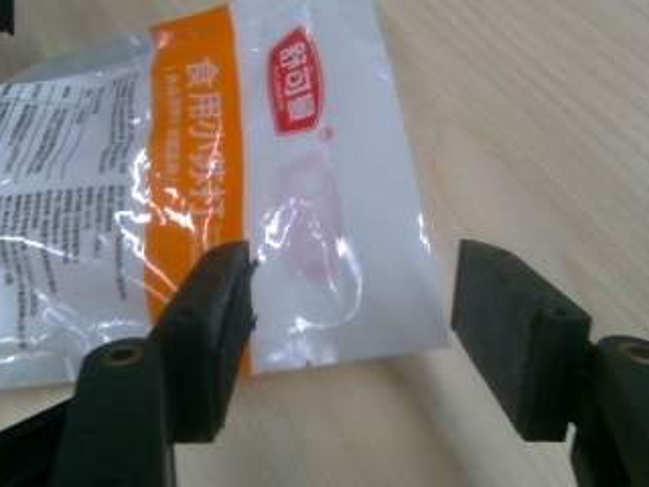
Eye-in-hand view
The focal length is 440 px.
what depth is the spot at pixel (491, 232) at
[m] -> The depth is 0.159 meters.
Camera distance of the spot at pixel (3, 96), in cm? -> Its depth is about 18.0 centimeters.
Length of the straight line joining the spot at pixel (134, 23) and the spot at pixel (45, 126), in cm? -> Approximately 8.4 centimeters.
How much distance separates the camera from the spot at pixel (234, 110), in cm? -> Maybe 17.2 centimeters.
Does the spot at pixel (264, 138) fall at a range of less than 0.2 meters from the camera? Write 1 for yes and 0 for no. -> 1
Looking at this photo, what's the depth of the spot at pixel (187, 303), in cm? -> The depth is 7.3 centimeters.
